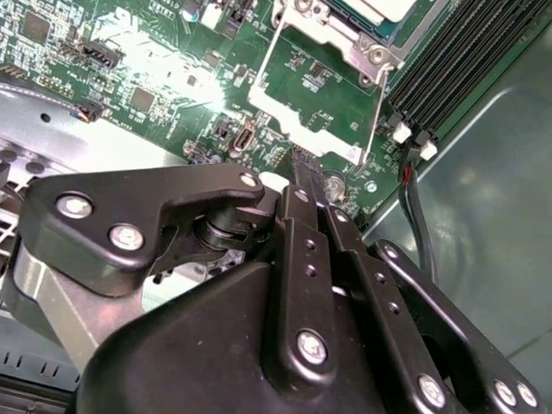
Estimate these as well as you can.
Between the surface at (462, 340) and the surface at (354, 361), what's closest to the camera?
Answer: the surface at (354, 361)
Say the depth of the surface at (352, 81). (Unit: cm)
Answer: 19.6 centimetres
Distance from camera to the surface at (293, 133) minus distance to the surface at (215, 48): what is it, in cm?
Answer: -3.3 centimetres
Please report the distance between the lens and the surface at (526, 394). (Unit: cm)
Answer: 8.8 centimetres
